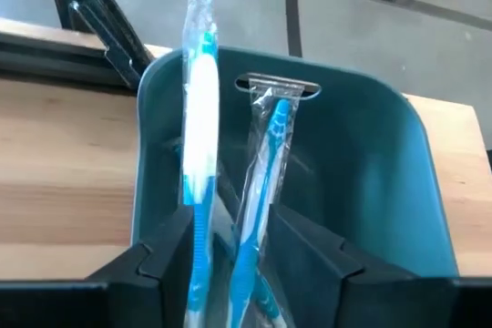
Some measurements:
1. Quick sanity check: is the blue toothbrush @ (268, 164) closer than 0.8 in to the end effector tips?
No.
